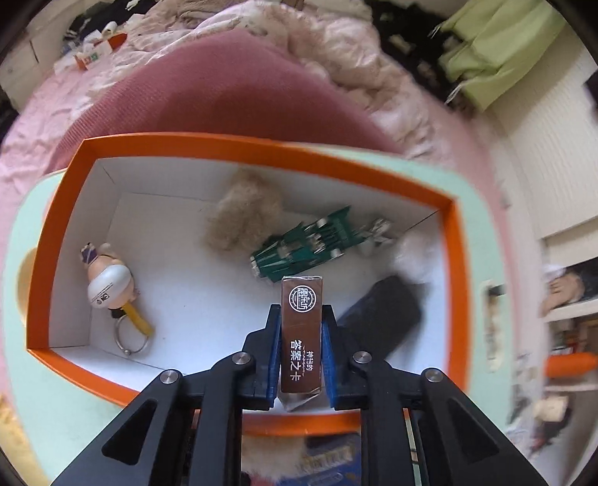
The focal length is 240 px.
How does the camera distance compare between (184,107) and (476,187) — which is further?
(476,187)

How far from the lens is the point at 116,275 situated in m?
0.103

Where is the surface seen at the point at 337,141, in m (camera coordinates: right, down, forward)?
(0.038, -0.101, 0.217)

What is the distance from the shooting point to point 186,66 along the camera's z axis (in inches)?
6.67

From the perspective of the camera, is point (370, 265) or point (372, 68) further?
point (372, 68)

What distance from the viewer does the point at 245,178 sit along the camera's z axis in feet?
0.376

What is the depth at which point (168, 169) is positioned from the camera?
0.122 m

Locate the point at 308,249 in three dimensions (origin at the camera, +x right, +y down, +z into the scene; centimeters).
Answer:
(0.6, 0.4, 13.8)

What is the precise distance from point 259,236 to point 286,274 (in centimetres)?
3.0

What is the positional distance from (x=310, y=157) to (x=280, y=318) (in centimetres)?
7.9

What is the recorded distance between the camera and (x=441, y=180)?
0.777ft

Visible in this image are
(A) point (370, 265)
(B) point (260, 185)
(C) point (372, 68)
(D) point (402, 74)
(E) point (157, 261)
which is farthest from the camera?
(D) point (402, 74)

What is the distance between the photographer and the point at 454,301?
11.6 centimetres

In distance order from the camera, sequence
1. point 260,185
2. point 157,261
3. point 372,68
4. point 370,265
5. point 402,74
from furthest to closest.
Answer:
point 402,74
point 372,68
point 370,265
point 157,261
point 260,185

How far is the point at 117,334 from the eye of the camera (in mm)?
116

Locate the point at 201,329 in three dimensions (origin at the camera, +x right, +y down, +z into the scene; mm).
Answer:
(-60, 52, 128)

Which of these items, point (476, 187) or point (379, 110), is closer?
point (379, 110)

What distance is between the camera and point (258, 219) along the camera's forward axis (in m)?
0.120

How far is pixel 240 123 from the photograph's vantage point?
0.183 m

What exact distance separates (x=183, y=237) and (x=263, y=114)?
0.424 ft

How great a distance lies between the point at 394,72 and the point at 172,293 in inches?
28.77

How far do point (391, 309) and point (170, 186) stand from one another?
166 millimetres

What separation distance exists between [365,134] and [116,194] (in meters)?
0.243
